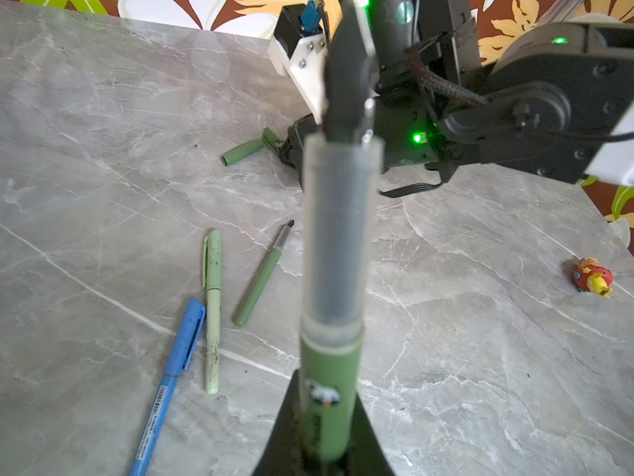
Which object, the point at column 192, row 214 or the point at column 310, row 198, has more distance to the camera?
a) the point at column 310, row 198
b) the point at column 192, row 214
b)
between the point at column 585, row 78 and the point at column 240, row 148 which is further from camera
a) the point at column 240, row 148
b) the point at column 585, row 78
a)
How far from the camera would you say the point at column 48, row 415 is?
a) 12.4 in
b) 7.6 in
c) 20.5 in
b)
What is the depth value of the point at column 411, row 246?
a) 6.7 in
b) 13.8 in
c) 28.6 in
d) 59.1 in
b)
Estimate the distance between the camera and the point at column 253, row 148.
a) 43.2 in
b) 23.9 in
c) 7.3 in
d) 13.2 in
d)
